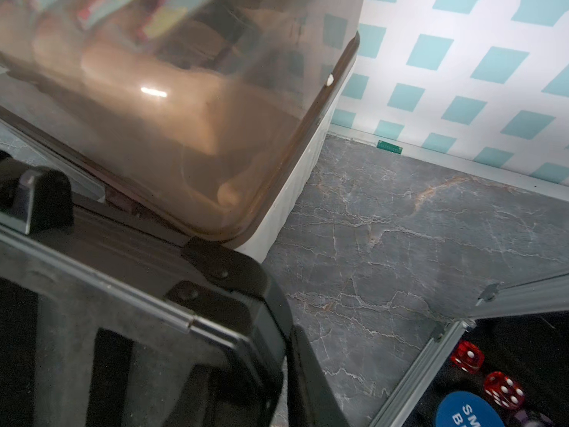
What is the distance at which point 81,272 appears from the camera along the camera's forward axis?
6.8 centimetres

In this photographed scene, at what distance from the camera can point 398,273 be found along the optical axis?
0.884ft

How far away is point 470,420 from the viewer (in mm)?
205

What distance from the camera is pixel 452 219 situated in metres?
0.298

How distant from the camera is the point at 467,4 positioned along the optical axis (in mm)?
238

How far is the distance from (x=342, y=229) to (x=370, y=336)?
97mm

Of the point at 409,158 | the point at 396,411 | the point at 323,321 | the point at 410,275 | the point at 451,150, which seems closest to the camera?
the point at 396,411

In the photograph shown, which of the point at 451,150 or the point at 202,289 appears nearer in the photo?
the point at 202,289

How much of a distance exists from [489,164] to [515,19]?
0.166 m

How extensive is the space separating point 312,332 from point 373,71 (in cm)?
27.2

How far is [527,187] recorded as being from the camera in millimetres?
321

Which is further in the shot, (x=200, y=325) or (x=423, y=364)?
(x=423, y=364)

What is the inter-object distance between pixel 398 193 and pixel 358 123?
116 mm

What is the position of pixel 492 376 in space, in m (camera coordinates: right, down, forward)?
(0.153, 0.113, 0.220)

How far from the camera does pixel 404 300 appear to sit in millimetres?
259

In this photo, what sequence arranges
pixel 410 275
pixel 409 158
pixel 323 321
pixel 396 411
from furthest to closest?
1. pixel 409 158
2. pixel 410 275
3. pixel 323 321
4. pixel 396 411

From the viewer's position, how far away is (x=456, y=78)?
0.289 m

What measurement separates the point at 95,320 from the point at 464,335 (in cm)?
25.5

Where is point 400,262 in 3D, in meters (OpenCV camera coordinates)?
(0.112, 0.044, 0.274)

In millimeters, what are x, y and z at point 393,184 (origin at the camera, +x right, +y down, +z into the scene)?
(122, -32, 313)

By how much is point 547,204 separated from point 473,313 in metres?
0.181

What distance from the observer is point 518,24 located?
241mm

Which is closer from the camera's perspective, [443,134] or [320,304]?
[320,304]
